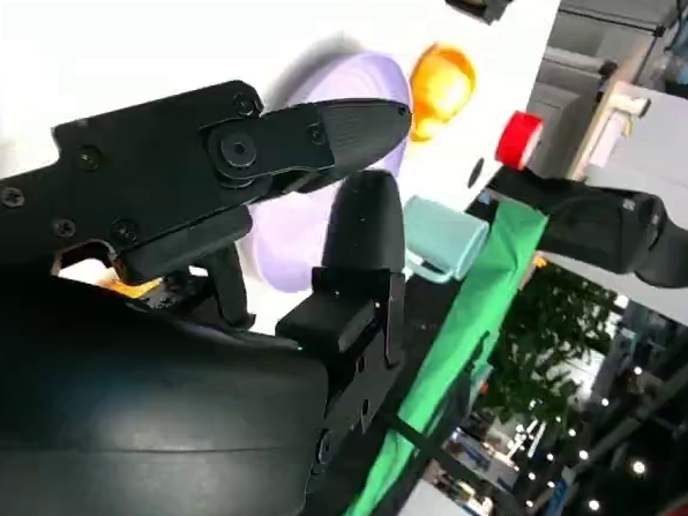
Not the pixel distance, the real one: how far is the mug @ (443, 237) from the plate @ (299, 227)?

23.2 cm

What is the distance between the camera and the plate @ (299, 227)?

37.0 cm

What's the distance from my viewpoint to the mug @ (443, 237)?

54.2 cm

Does the surface at (470, 308) or the surface at (643, 477) sit farther from the camera?

the surface at (643, 477)

